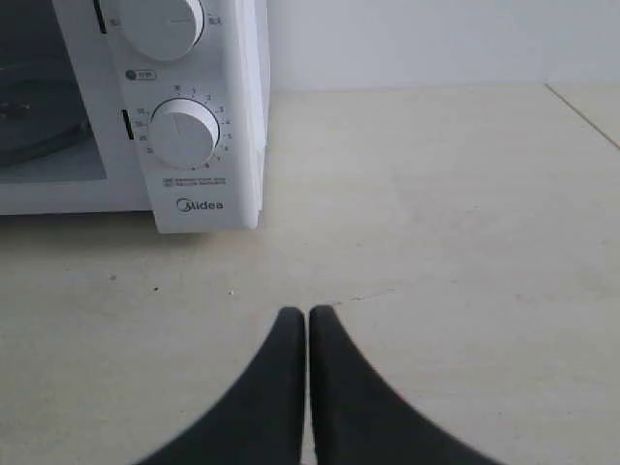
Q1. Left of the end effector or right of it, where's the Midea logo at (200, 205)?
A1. left

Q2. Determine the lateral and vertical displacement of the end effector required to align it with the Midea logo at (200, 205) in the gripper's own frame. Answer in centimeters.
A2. left 8.1 centimeters, down 5.4 centimeters

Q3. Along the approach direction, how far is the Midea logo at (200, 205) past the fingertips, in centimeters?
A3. about 25.0 centimeters

